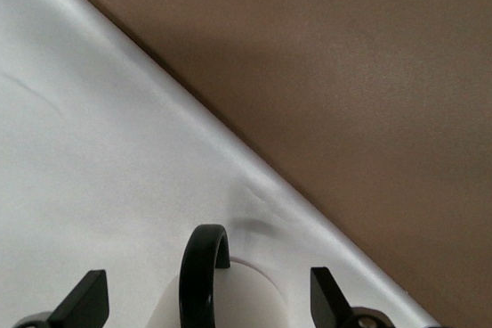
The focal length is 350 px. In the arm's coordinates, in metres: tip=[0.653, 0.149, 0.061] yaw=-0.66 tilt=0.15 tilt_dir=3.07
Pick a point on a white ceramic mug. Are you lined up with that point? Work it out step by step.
White ceramic mug: pixel (225, 315)
Going straight down, the gripper lands at: (209, 273)
Error right in the image: about 0.007 m
Error up in the image: about -0.025 m
Image right, in the arm's axes = (cos(yaw), sin(yaw)) = (cos(-0.66), sin(-0.66)) = (0.790, -0.613)
Image up, in the arm's axes = (-sin(yaw), cos(yaw)) = (0.613, 0.790)
Move = error right * image right + error up * image up = 0.007 * (0.790, -0.613) + (-0.025) * (0.613, 0.790) = (-0.010, -0.024) m
New position = tip + move = (0.653, 0.149) + (-0.010, -0.024) = (0.643, 0.125) m
Distance to move = sqrt((-0.010)^2 + (-0.024)^2) = 0.026 m
Lined up (within 0.02 m)? 0.026 >= 0.02, so no
